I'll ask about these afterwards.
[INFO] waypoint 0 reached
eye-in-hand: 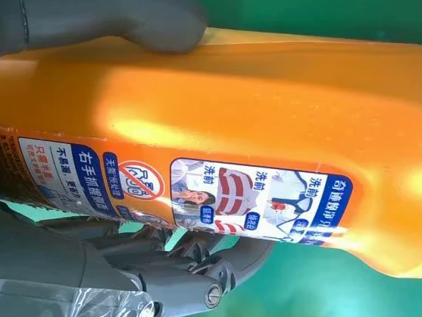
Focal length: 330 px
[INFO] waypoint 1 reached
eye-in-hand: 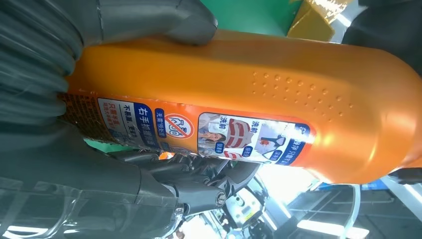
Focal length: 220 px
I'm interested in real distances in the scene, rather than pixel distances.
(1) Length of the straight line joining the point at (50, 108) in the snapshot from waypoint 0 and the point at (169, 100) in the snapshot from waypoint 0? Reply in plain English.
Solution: Measured in 3D, the distance from the point at (50, 108) in the snapshot from waypoint 0 to the point at (169, 100) in the snapshot from waypoint 0 is 3.9 centimeters.
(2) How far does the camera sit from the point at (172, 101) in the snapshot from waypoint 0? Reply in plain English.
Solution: Looking through the camera, the point at (172, 101) in the snapshot from waypoint 0 is about 9.7 centimeters away.
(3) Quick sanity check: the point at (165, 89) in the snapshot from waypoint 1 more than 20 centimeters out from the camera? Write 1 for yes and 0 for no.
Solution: 0
